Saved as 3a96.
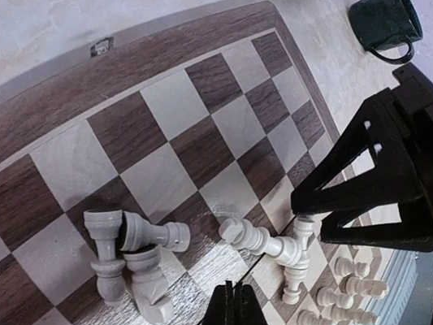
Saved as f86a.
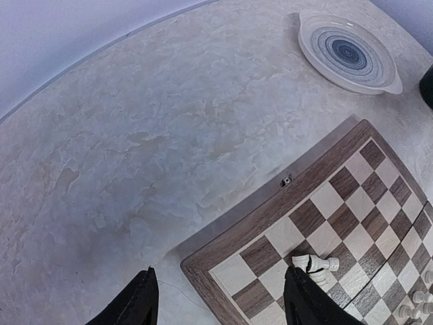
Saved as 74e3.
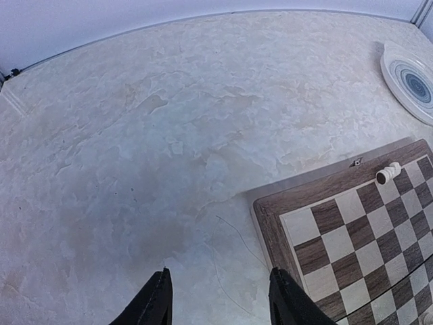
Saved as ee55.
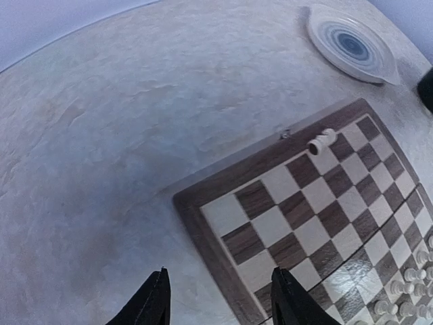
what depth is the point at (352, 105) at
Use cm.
27.8
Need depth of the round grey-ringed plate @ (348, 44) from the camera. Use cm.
35.5
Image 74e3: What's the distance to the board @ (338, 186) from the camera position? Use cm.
23.2
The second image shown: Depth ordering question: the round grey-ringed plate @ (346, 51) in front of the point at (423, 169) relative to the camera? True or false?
false
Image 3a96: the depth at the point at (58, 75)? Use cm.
11.4
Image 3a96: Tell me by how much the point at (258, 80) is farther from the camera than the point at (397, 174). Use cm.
7.2
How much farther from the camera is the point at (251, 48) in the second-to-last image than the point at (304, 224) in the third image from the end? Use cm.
12.9
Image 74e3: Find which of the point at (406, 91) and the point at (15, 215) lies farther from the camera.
point at (406, 91)
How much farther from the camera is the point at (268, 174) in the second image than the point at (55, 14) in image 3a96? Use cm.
13.7
